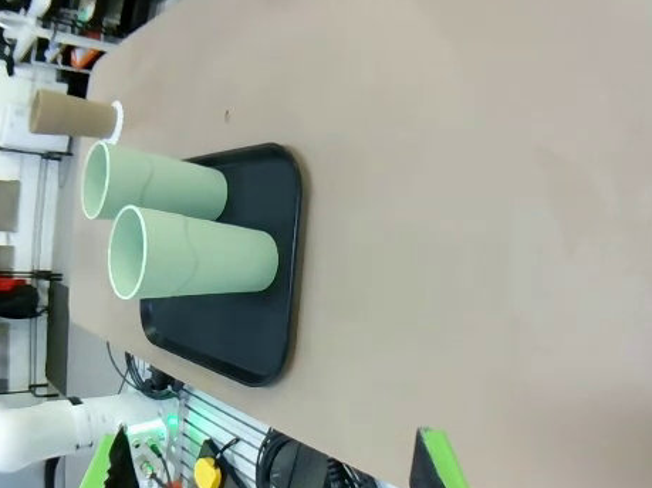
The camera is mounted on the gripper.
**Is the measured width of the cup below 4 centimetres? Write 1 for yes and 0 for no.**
0

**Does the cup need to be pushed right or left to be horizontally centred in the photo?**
Right

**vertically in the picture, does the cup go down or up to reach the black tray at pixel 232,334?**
Down

